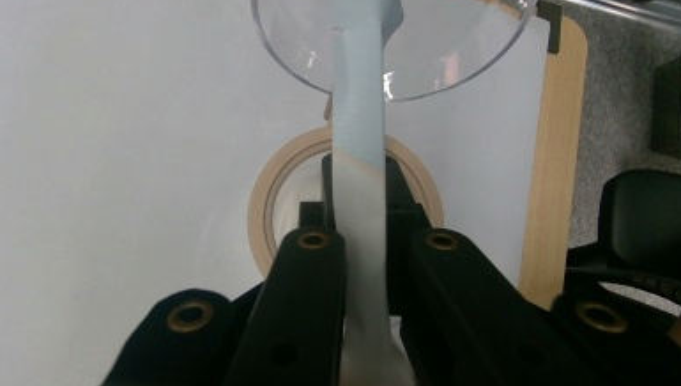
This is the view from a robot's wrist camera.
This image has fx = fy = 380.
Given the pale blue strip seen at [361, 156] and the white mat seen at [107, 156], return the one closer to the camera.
The pale blue strip.
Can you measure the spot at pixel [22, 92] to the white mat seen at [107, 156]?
2.7 in.
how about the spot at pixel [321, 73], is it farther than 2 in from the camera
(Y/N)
Y.
